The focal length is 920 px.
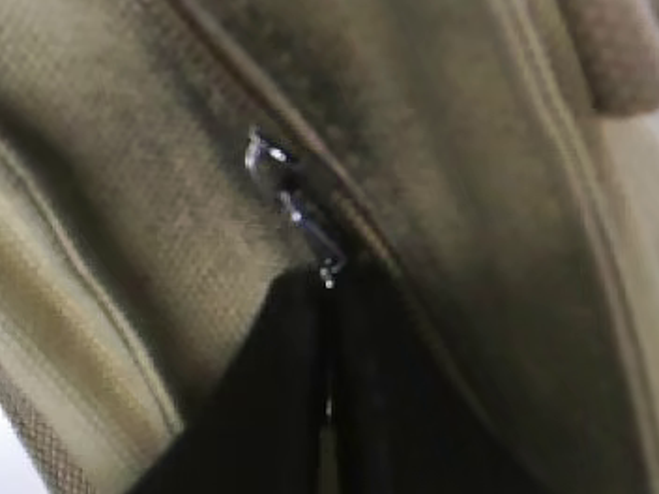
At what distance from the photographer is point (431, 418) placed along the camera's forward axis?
0.284ft

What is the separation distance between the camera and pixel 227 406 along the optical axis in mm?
88

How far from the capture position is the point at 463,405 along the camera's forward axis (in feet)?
0.293

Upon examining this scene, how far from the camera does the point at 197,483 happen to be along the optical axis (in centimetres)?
7.6

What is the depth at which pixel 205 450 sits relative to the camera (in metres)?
0.081

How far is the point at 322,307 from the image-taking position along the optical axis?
10.9 cm

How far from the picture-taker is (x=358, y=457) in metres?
0.090

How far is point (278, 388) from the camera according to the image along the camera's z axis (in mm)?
91

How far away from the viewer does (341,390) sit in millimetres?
103
